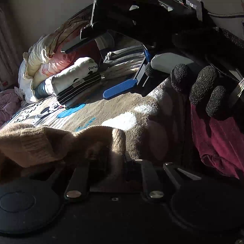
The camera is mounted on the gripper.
Q1. Guess how far the brown cartoon blanket at pixel (114, 105) is from the lens. In metres, please. Return JSON.
A1. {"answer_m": 0.366}

Q2. camera to the point at (86, 7) distance pls
In metres, please. Return JSON.
A2. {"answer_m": 0.930}

Q3. I'd like the distance from the camera to the point at (35, 27). In metres, please. Return JSON.
A3. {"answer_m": 1.224}

Q4. The point at (18, 66) and the brown cartoon blanket at pixel (114, 105): distance, in metres? Return JSON.
A4. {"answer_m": 1.907}

Q5. How much distance separates the camera from the point at (67, 194), in metres? Return JSON.
A5. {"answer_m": 0.059}

Q6. Depth reading at the point at (4, 70), in metres? Return JSON.
A6. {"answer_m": 1.278}

Q7. Find the depth of the point at (0, 107). In metres, please. Return JSON.
A7. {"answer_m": 1.080}

